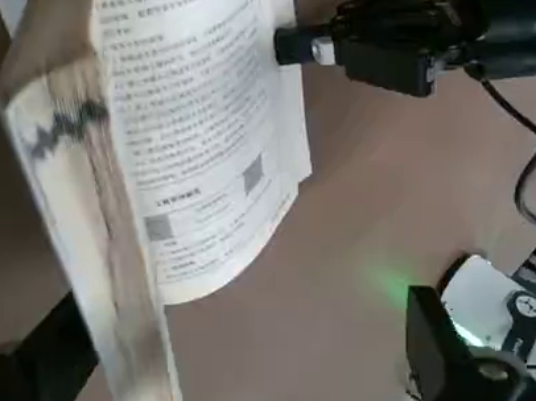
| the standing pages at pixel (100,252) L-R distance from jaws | 29 mm left. |
